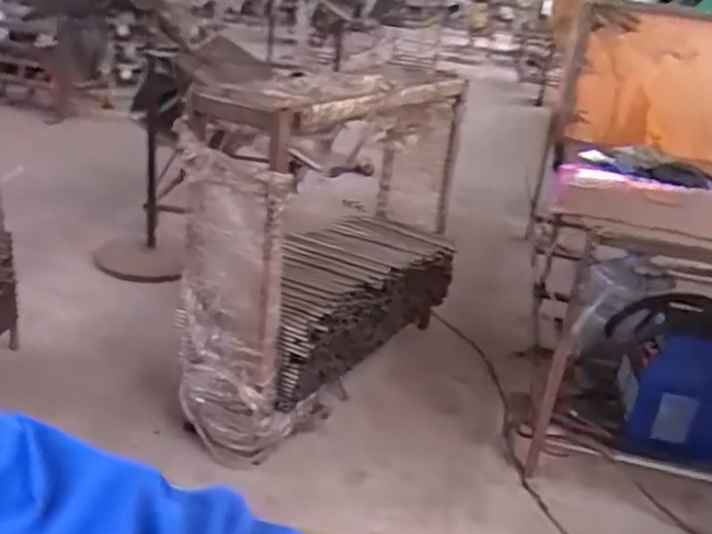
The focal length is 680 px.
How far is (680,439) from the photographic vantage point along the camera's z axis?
5.982 feet

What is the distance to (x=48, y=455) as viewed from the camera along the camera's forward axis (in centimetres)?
30.8

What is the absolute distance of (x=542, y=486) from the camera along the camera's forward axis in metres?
1.719

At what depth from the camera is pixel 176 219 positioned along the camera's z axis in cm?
272.2

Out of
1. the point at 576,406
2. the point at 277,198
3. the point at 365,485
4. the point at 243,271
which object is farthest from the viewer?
the point at 576,406

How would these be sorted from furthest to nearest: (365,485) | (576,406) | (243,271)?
(576,406) > (365,485) > (243,271)

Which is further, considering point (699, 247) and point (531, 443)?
point (531, 443)

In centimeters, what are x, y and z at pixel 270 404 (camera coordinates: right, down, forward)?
(-20.4, 32.5, 161.9)

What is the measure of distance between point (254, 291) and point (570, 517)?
945 mm

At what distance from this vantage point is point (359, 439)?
1.848 meters

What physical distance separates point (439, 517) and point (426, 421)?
1.050ft

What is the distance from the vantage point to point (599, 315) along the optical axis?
223.7cm

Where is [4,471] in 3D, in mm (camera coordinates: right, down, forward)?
(-140, 81, 272)

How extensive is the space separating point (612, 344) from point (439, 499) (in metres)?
0.690

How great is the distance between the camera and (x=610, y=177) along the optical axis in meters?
1.914

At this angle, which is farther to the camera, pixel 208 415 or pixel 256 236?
pixel 208 415

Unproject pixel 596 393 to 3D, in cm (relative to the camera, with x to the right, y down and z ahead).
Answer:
(75.9, 40.0, 216.1)

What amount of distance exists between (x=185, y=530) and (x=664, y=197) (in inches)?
70.49

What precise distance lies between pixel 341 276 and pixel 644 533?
0.955 m

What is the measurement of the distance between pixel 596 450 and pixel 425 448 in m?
0.438

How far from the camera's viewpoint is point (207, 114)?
4.666ft

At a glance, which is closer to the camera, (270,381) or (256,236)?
(256,236)

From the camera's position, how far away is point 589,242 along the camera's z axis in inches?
61.00
